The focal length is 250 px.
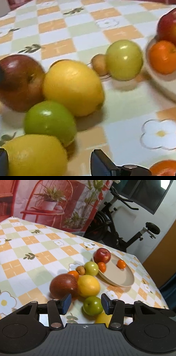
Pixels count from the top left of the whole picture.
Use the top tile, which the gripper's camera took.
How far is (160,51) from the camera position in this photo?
0.902 feet

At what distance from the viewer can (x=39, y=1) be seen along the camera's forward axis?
0.66 metres

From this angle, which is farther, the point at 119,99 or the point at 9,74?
the point at 119,99

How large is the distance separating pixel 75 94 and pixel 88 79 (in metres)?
0.02

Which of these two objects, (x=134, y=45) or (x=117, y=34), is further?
(x=117, y=34)

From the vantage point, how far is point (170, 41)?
287 mm

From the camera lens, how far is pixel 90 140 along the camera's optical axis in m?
0.23

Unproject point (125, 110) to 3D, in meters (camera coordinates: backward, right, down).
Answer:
(-0.260, 0.039, 0.023)

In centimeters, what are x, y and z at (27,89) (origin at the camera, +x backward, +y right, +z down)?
(-25.3, -6.2, 0.2)

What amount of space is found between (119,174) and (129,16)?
16.00 inches

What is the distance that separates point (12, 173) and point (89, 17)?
407mm

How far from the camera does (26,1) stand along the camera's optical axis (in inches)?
35.49

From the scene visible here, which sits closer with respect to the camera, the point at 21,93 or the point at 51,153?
the point at 51,153

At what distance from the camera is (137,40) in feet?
1.24

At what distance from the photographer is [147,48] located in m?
0.30

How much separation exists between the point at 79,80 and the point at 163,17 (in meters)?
0.14

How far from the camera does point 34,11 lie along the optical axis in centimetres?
59.4
